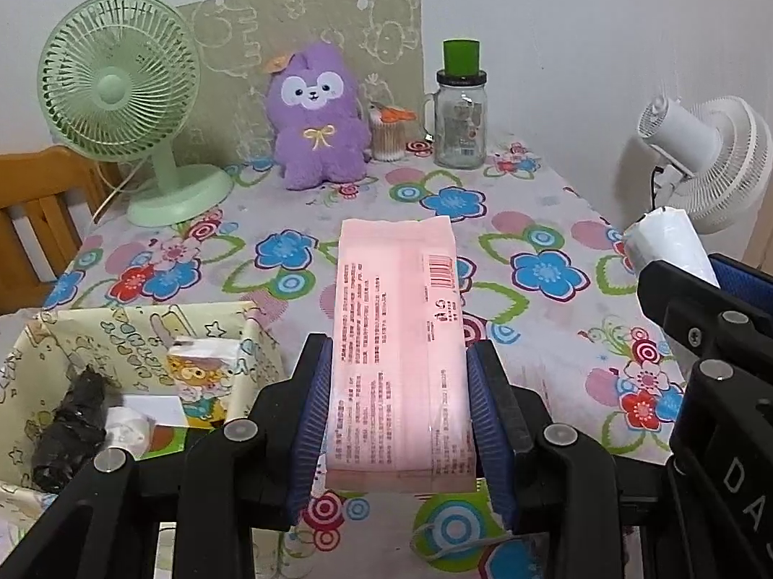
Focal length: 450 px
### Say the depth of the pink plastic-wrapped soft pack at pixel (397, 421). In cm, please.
11.0 centimetres.

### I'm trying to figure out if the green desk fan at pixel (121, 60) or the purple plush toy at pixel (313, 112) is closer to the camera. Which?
The green desk fan.

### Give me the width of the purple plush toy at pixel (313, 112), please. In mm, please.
126 millimetres.

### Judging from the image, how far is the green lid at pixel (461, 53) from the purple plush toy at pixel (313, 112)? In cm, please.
22.1 centimetres.

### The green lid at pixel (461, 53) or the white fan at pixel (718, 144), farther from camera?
The white fan.

